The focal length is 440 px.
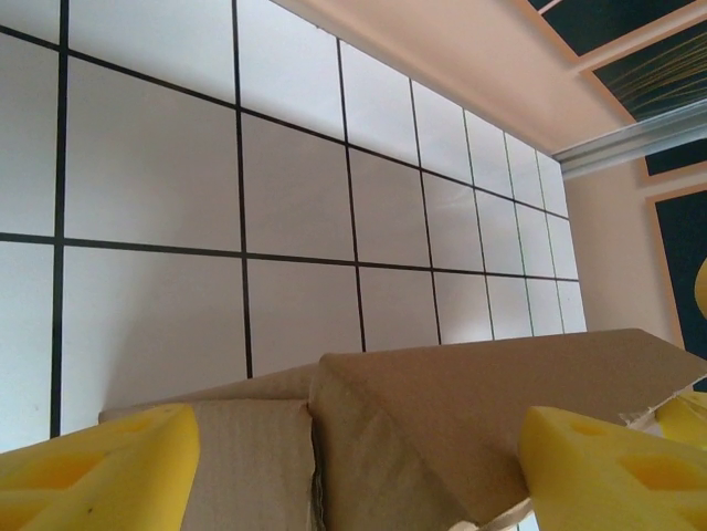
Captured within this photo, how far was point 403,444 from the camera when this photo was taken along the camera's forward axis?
0.09 m

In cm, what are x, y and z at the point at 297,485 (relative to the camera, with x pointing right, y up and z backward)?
(-1.2, -4.9, -9.8)

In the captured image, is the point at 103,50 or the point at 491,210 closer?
the point at 103,50

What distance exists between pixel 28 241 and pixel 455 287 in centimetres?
35.0

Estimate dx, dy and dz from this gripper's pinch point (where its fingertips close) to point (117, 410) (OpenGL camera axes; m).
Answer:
(-0.114, -0.035, -0.115)

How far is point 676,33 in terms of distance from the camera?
0.46 meters

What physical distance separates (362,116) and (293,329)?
200 millimetres

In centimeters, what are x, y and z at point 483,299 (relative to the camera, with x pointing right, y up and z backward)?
(14.3, -3.4, -47.2)

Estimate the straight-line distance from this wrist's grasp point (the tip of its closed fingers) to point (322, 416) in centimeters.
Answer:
1.0

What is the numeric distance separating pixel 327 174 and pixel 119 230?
0.16 metres

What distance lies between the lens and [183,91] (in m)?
0.27

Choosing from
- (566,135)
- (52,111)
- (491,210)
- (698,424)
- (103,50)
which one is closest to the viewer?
(52,111)

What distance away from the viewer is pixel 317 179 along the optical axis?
1.085ft

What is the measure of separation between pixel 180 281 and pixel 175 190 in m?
0.05

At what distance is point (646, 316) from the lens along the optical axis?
674mm

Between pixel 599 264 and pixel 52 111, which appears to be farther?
pixel 599 264

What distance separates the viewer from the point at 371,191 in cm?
37.2

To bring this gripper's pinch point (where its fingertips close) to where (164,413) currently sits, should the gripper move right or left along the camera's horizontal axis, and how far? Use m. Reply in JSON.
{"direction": "left", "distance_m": 0.038}

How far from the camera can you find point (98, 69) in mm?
232

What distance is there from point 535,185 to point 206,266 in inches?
20.69

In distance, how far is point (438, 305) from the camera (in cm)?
41.1

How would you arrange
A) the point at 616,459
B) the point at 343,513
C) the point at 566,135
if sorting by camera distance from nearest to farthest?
the point at 616,459
the point at 343,513
the point at 566,135

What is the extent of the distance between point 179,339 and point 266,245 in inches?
3.28

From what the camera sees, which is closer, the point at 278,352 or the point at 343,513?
the point at 343,513

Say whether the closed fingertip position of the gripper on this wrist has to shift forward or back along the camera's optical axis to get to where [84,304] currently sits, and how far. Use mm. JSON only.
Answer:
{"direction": "forward", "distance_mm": 116}

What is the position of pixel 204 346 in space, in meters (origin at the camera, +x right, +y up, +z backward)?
(-0.083, -0.045, -0.248)

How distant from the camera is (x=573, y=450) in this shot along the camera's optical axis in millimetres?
73
